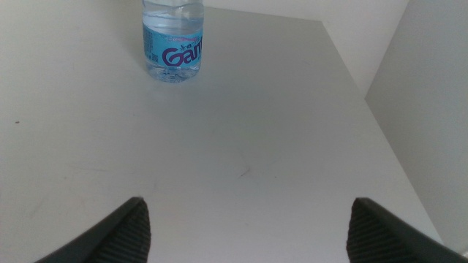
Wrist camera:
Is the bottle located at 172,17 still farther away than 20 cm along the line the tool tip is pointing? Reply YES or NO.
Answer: YES
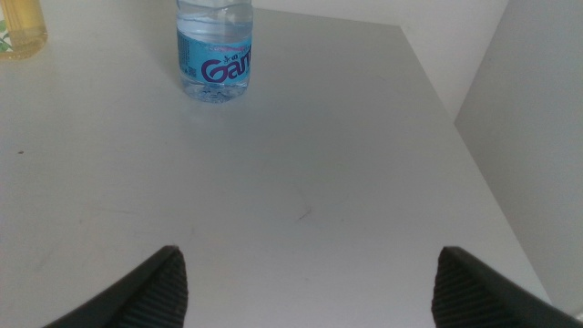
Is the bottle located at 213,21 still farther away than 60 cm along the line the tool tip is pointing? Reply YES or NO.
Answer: NO
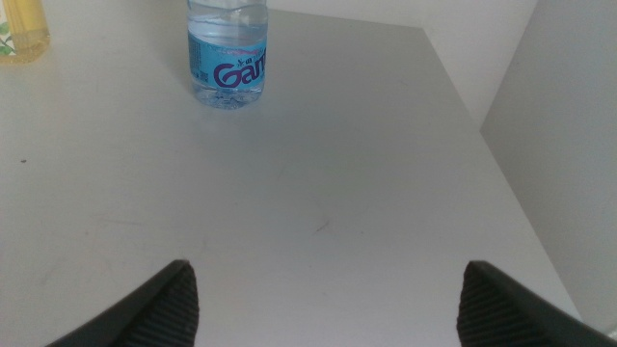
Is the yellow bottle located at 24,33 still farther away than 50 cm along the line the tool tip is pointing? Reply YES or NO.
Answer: NO
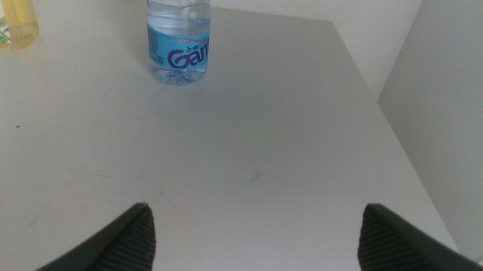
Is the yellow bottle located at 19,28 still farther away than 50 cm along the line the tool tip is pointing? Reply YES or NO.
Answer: NO
